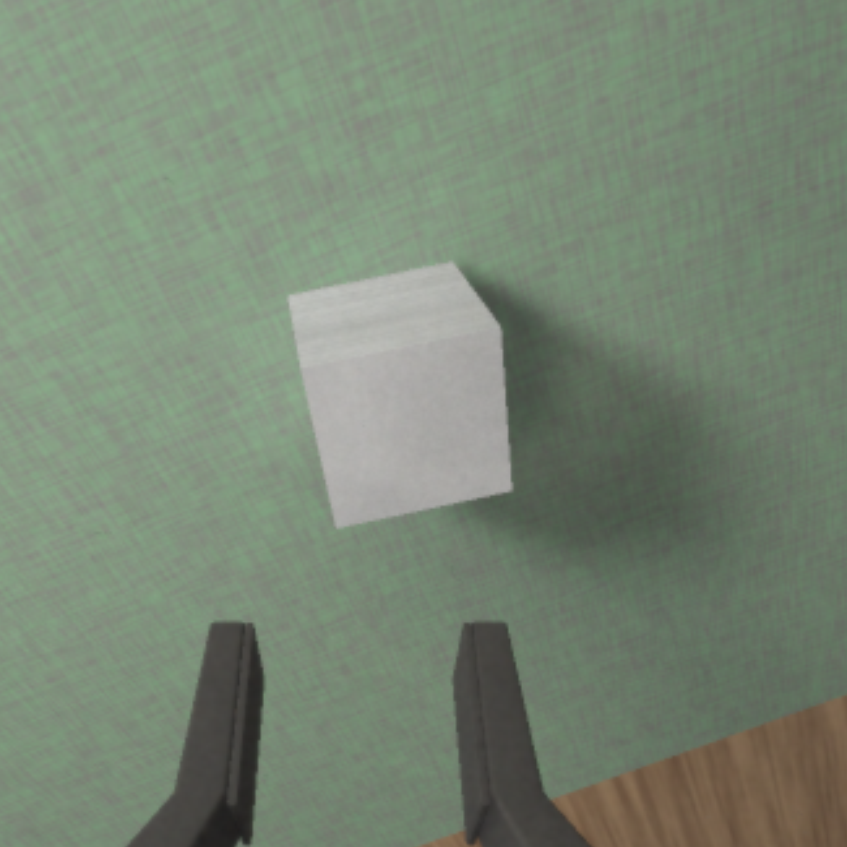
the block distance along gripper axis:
2 in.
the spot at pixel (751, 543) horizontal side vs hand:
Right.
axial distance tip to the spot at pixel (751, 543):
3 in.
